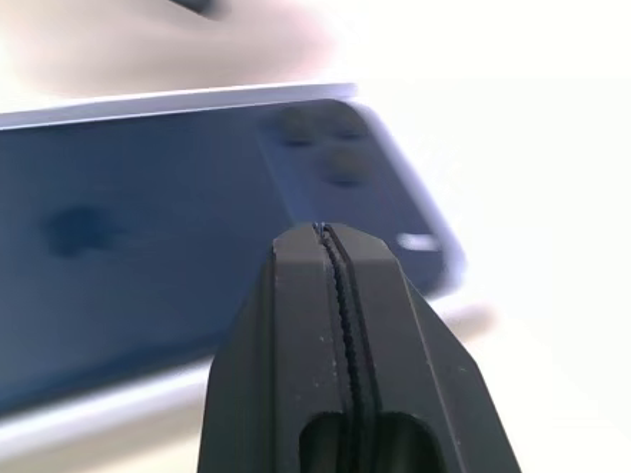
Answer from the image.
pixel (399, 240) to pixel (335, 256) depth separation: 75 mm.
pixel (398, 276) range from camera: 75 mm.
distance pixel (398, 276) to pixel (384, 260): 3 mm.
